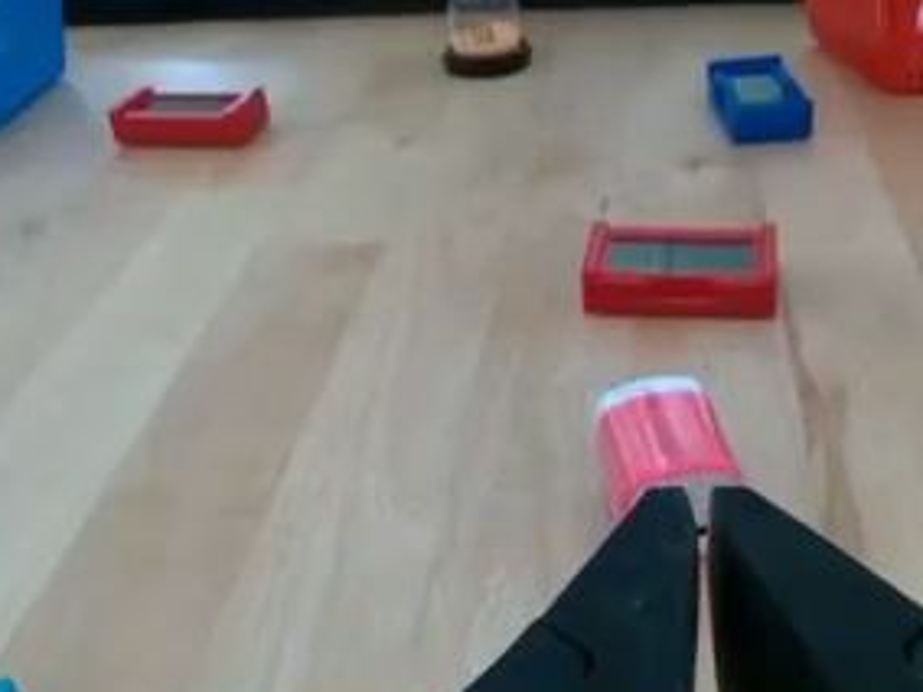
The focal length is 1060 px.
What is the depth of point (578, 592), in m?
0.080
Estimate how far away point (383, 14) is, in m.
0.626
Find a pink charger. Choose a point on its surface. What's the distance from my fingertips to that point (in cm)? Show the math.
Where the fingertips would meet: at (690, 523), depth: about 11.0 cm
Pink charger: at (660, 425), depth: about 24.6 cm
Ahead = object depth - fingertip depth = 24.6 - 11.0 = 13.6 cm
Right of the fingertips: about 0.6 cm
Down from the fingertips: about 0.1 cm
Distance = sqrt(ahead^2 + right^2 + down^2) = sqrt(13.6^2 + 0.6^2 + 0.1^2) = 13.6 cm
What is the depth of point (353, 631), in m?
0.236
